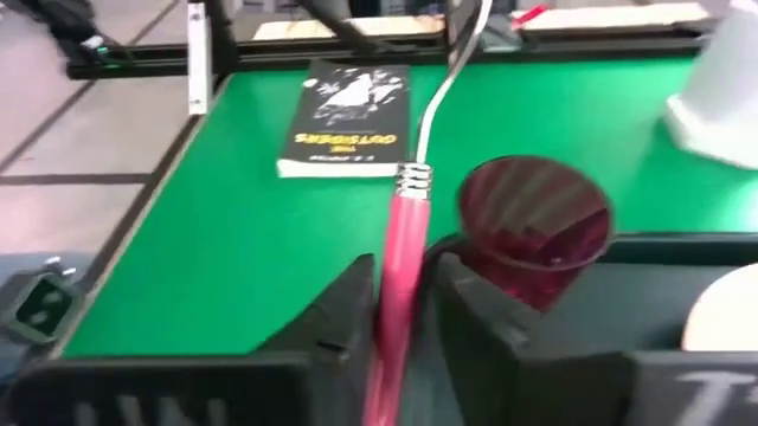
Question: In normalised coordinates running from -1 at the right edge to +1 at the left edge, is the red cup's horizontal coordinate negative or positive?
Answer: negative

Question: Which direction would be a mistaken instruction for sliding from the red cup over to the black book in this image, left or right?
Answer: right

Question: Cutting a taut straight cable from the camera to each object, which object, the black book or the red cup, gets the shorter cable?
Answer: the red cup

